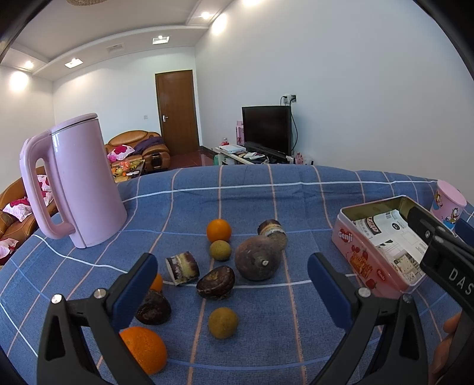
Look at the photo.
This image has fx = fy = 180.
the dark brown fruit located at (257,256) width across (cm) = 4.9
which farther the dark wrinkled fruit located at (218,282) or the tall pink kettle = tall pink kettle
